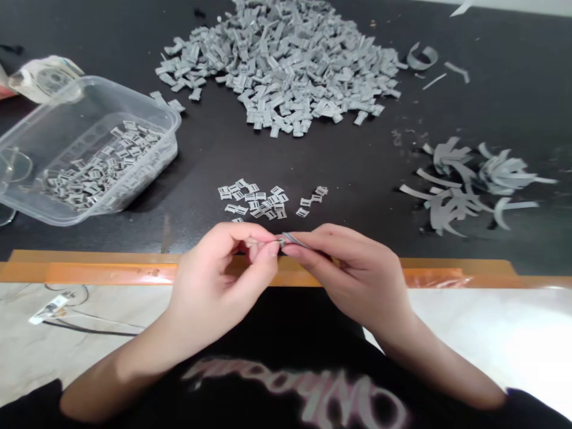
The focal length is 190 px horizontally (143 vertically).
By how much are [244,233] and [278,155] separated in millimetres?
169

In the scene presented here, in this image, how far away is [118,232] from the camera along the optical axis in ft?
0.617

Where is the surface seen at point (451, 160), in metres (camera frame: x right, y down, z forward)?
(0.219, -0.096, 0.286)

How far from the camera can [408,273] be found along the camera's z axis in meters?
0.251

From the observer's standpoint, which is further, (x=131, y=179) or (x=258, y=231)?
(x=131, y=179)

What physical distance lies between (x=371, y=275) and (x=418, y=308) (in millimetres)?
1391

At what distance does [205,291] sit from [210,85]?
331 millimetres

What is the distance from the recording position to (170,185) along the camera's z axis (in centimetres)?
21.0

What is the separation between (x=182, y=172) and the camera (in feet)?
0.710

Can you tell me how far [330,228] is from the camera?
0.158 metres

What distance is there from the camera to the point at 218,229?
119 millimetres

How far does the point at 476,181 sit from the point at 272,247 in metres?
0.314

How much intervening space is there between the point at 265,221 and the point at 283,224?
2.2 centimetres

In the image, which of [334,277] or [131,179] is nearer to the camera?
[334,277]

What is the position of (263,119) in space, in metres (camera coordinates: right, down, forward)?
(-0.031, -0.165, 0.242)

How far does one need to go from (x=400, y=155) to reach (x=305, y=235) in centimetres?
23.2

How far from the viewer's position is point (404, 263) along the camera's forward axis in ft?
0.823

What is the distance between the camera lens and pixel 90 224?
18.3 centimetres

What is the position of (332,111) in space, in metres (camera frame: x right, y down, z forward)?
(0.061, -0.183, 0.262)

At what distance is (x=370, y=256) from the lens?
0.442 ft
